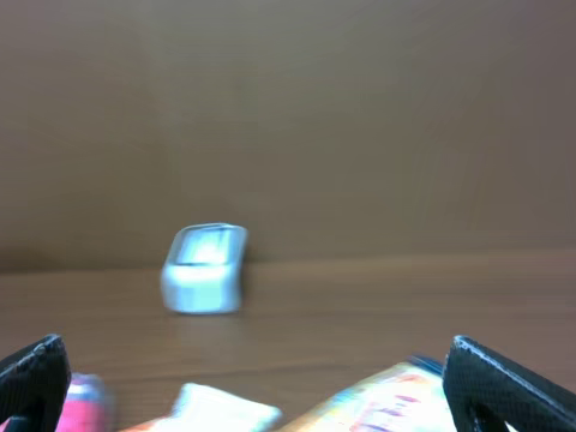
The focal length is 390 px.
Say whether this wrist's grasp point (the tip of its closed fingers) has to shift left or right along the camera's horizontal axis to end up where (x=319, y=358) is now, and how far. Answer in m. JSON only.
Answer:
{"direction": "right", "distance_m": 0.042}

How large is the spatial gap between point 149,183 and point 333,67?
1.204 feet

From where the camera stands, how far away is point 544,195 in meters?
0.570

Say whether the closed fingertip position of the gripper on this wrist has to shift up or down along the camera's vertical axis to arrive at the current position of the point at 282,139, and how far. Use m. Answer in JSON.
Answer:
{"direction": "up", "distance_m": 0.153}

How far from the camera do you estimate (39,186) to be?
0.732 m

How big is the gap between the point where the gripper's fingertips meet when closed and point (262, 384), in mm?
331

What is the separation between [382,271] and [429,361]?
201 mm

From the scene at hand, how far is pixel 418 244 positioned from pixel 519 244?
13.8 cm

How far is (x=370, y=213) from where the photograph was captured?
2.040ft

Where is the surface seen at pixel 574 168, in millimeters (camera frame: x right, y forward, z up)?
(382, 552, 64)

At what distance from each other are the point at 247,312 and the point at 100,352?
198 mm

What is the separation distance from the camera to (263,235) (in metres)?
0.670

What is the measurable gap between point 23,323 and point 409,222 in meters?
0.632

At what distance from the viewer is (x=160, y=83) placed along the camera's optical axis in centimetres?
61.5

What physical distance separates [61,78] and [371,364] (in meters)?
0.665

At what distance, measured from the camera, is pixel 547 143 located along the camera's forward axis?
547 millimetres

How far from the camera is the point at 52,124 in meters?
0.679

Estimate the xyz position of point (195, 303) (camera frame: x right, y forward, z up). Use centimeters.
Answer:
(-13.0, 53.3, -12.1)

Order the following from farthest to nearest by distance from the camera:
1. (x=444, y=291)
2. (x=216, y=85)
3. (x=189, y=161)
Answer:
(x=189, y=161) > (x=216, y=85) > (x=444, y=291)

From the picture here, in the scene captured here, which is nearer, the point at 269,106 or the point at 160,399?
the point at 160,399

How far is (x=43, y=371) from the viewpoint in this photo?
0.262 feet

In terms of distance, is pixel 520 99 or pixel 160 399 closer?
pixel 160 399

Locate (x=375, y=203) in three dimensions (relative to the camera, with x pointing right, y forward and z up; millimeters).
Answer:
(133, 617, 20)

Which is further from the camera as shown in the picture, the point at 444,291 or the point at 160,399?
the point at 444,291

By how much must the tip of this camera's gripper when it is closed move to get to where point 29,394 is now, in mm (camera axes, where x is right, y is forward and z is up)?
(-44, -20, -2)

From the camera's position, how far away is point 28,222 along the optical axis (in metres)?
0.768

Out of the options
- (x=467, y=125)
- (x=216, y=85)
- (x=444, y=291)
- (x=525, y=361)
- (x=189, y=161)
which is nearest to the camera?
(x=525, y=361)
